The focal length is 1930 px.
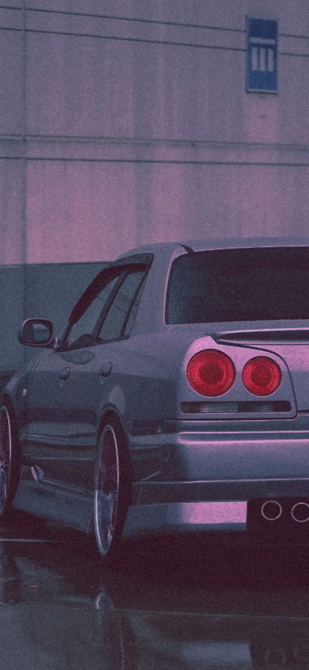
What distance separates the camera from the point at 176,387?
856cm

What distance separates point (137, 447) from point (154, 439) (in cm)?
24

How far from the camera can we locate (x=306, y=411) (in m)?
8.46

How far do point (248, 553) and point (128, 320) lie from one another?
1.32 metres

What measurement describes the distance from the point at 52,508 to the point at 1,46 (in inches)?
460

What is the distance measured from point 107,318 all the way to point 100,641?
2.88 meters

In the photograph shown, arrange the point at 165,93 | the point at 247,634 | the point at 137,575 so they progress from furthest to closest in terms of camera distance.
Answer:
the point at 165,93
the point at 137,575
the point at 247,634

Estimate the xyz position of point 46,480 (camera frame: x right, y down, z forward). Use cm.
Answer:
(-61, 82, 1094)

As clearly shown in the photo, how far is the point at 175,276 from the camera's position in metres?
9.41

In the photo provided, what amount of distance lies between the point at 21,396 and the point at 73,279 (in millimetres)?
11308

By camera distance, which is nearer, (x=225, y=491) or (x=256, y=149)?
(x=225, y=491)

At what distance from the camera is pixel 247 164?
84.0ft

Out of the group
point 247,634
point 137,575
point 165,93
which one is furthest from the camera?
point 165,93

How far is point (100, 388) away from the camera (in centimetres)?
972

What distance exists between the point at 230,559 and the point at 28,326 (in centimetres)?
234

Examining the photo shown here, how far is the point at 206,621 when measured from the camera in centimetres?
797

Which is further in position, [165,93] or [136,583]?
[165,93]

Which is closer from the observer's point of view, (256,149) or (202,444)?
(202,444)

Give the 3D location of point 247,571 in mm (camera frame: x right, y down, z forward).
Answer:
(445, 1129, 9228)

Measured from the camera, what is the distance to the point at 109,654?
744 cm

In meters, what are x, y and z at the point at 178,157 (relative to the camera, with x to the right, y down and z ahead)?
(0.30, -2.24, 24.39)

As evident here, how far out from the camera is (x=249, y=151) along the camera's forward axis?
25.6m

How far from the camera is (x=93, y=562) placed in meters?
9.85
